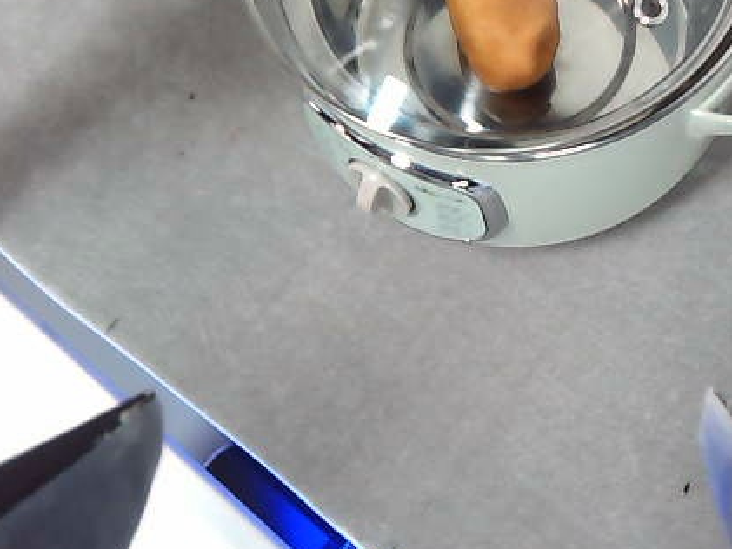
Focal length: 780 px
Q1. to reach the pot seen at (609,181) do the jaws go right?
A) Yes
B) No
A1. A

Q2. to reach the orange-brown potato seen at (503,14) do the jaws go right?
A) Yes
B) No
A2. A

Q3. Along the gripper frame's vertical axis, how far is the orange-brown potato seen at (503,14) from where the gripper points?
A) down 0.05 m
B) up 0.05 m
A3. B

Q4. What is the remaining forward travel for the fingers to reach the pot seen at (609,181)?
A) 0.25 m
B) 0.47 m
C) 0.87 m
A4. A

